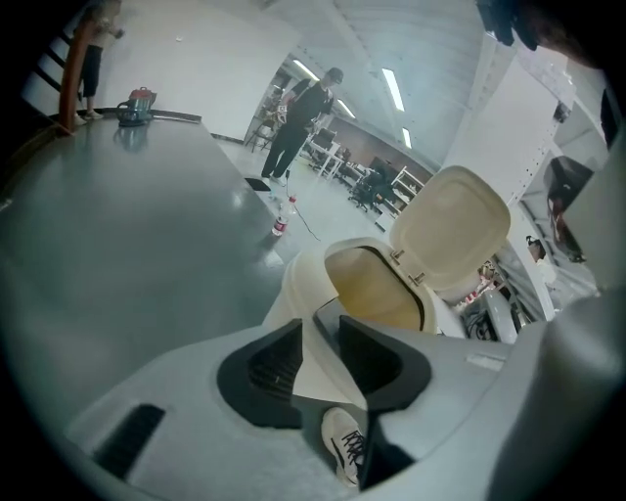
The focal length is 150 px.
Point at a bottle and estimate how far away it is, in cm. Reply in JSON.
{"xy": [288, 209], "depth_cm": 70.0}
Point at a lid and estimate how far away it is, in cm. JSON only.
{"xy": [428, 250], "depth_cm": 22.9}
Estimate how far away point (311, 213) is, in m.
1.99
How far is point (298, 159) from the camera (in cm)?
398.6
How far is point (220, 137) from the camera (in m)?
2.24
